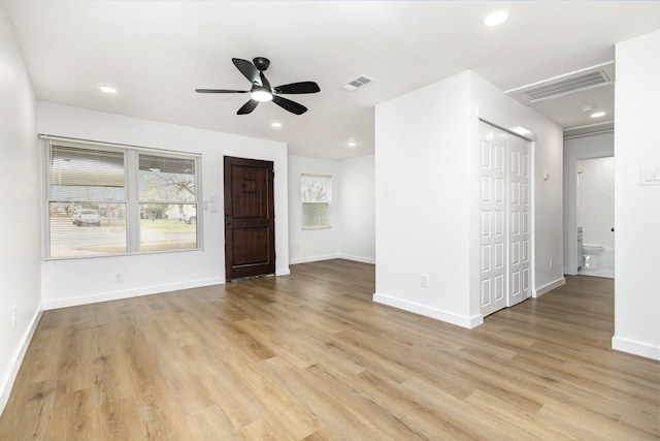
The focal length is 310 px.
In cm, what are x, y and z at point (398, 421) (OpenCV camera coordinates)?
(38, 112, 169)

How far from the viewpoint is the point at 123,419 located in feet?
5.71

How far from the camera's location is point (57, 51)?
8.64ft

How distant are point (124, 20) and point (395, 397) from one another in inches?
126

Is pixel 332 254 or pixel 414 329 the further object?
pixel 332 254

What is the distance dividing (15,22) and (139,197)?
2575 millimetres

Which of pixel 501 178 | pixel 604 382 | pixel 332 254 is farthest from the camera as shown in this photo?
pixel 332 254

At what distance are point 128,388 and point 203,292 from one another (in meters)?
2.56

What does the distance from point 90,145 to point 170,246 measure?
1.73 m

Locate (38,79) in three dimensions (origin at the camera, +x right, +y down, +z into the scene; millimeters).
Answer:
(-3005, -1457, 3150)

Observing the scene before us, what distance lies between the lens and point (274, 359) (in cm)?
245

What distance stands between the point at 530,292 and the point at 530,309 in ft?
1.98

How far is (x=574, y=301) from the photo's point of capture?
3.96m

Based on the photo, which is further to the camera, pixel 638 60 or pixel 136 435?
pixel 638 60

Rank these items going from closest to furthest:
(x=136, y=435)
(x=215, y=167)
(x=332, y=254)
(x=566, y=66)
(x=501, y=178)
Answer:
1. (x=136, y=435)
2. (x=566, y=66)
3. (x=501, y=178)
4. (x=215, y=167)
5. (x=332, y=254)

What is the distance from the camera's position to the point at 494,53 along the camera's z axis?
8.83 ft

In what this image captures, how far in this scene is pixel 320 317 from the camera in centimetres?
345

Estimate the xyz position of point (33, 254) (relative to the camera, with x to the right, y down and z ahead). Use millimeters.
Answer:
(-3145, 361, 3240)

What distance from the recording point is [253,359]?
2455 mm

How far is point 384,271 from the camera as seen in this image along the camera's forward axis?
3949 mm

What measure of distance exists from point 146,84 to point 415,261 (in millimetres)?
3554

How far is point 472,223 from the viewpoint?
311 centimetres

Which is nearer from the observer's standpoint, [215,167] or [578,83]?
[578,83]
